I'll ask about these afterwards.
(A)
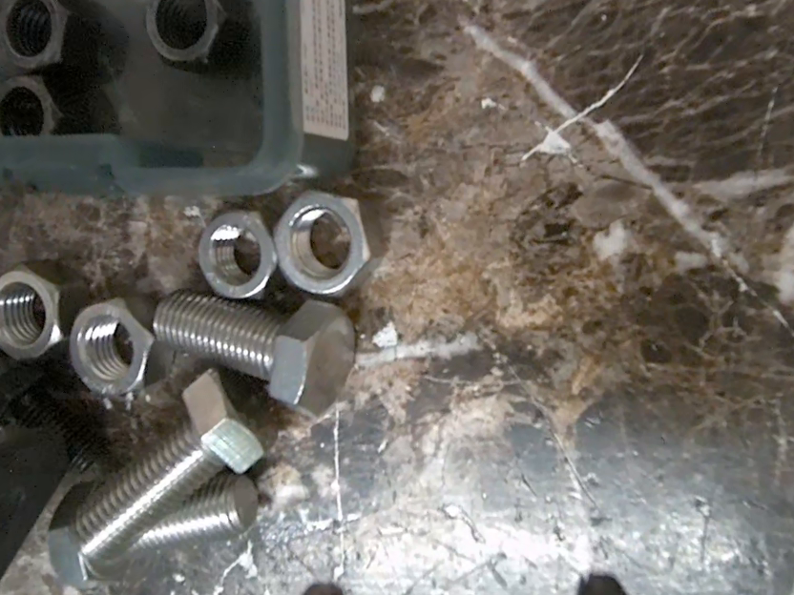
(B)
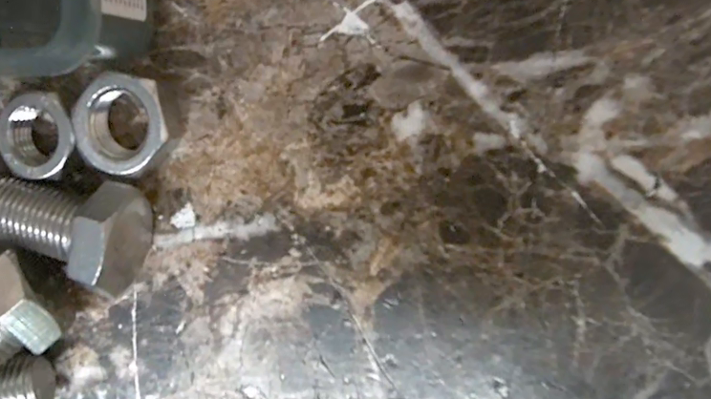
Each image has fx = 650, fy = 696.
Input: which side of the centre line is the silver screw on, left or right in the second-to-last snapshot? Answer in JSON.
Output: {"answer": "left"}
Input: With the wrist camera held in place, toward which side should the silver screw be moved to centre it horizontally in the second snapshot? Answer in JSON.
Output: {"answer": "right"}
